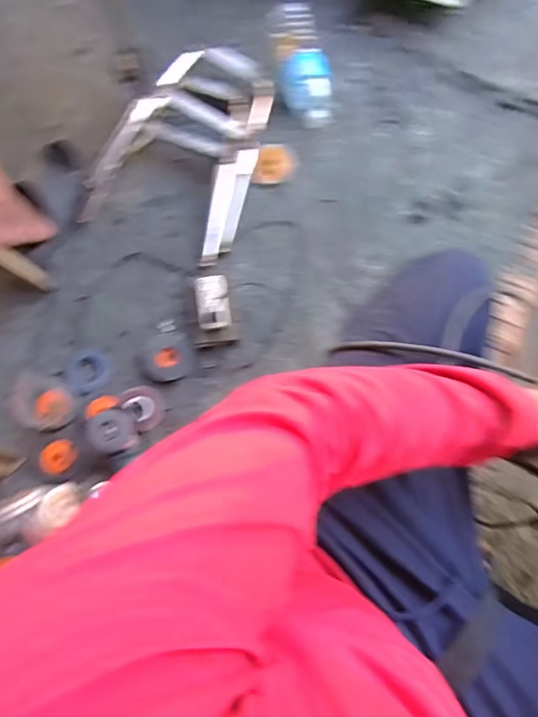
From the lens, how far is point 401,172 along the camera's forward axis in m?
1.035

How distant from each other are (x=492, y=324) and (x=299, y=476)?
0.414 meters

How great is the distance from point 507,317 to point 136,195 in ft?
2.811

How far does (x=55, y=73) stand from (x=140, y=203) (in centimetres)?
40.3

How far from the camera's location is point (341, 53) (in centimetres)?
117.4

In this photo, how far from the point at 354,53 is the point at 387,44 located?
7.2cm

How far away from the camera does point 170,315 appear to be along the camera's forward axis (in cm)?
105.2

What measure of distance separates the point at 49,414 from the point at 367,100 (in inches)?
37.71

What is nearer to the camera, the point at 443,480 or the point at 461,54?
the point at 443,480

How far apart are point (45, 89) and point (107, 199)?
0.352 meters

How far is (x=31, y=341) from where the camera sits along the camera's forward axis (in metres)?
1.023

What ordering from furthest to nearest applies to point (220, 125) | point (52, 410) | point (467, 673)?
point (220, 125) → point (52, 410) → point (467, 673)

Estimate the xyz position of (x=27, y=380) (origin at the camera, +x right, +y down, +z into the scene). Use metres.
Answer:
(-0.499, 0.062, 0.955)

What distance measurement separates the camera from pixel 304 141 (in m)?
1.063

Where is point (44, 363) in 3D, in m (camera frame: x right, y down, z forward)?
(-0.481, 0.028, 0.993)

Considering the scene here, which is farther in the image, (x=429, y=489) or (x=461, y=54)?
(x=461, y=54)

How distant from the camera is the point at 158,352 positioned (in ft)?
3.226

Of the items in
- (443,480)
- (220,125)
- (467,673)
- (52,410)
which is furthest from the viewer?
(220,125)

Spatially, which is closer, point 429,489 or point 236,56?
point 429,489

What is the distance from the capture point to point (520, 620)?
41.1cm

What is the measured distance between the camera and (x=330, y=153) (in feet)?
3.430

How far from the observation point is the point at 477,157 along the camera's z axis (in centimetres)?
103.7

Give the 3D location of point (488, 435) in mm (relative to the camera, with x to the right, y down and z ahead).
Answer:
(171, 64, 344)
